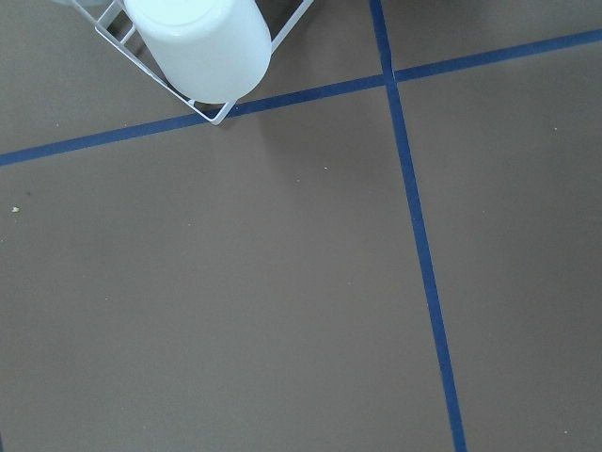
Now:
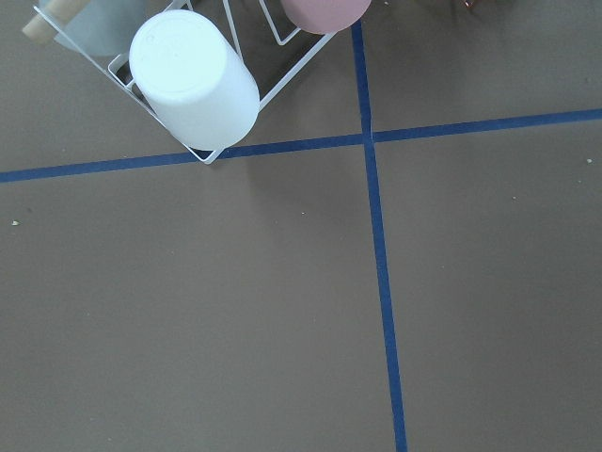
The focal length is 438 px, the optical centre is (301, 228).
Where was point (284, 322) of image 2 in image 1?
[317, 287]
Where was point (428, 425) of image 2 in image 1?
[480, 380]
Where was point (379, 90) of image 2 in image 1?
[397, 24]
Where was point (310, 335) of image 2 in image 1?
[346, 298]
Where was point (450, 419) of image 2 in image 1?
[503, 372]
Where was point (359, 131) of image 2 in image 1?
[379, 71]
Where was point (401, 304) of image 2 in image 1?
[441, 256]
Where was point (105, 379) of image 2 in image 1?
[133, 364]
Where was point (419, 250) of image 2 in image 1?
[455, 196]
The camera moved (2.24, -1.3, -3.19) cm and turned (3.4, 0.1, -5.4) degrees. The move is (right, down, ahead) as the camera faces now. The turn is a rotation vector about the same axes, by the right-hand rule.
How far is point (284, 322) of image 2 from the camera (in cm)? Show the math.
In image 1: (317, 287)
Lens distortion: small
Corrected for the turn = (317, 287) rotated by (-3.4, -0.1, 5.4) degrees = (309, 315)
Parallax in x = 309 − 284 = 25 px
Pixels from centre = 309 − 301 = 8 px
Depth = (focal length × move right − pixels from centre × move ahead) / parallax = (438 × 2.24 − 8 × (-3.19)) / 25 = (981.12 − (-25.52)) / 25 = 1006.64 / 25 = 40.3 cm
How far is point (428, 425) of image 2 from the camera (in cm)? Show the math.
In image 1: (480, 380)
Lens distortion: small
Corrected for the turn = (480, 380) rotated by (-3.4, -0.1, 5.4) degrees = (467, 426)
Parallax in x = 467 − 428 = 39 px
Pixels from centre = 467 − 301 = 166 px
Depth = (focal length × move right − pixels from centre × move ahead) / parallax = (438 × 2.24 − 166 × (-3.19)) / 39 = (981.12 − (-529.54)) / 39 = 1510.66 / 39 = 38.7 cm
